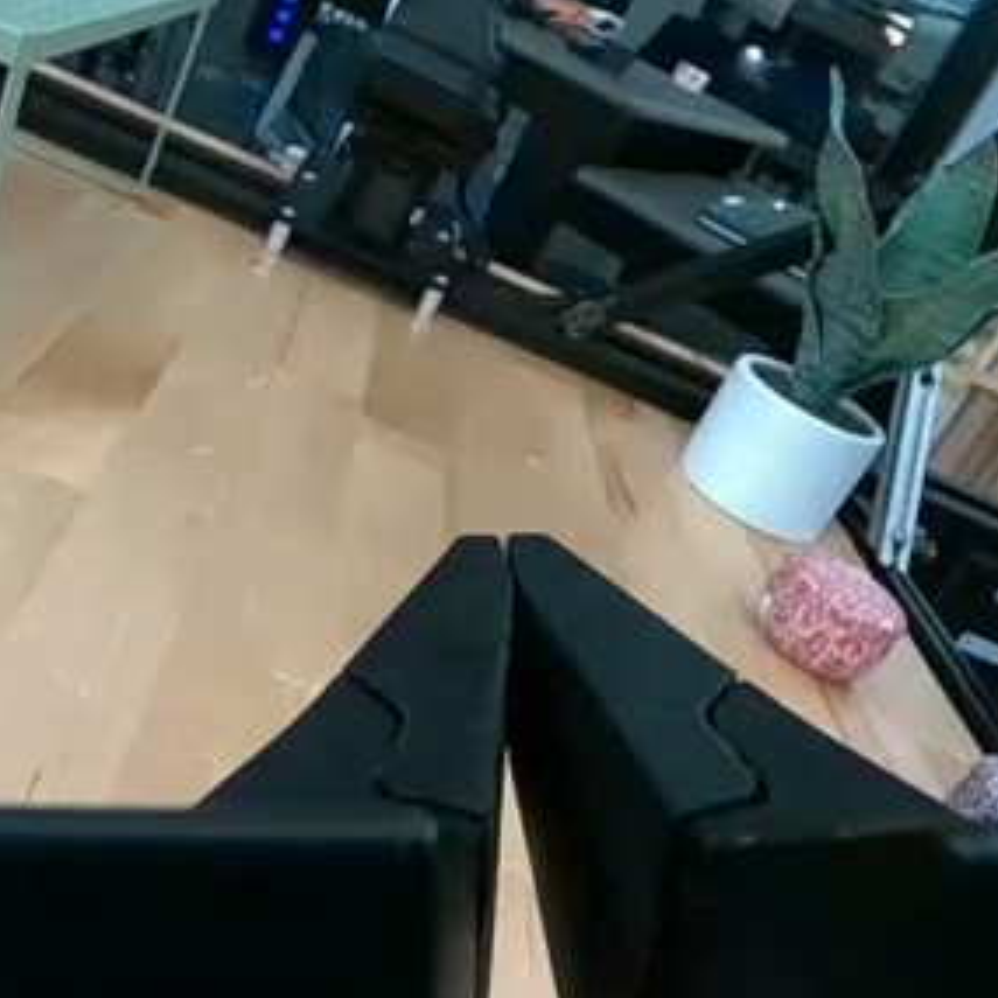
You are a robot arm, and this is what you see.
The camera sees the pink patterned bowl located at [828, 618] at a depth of 52 cm.
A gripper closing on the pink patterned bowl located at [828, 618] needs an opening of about 6 cm.
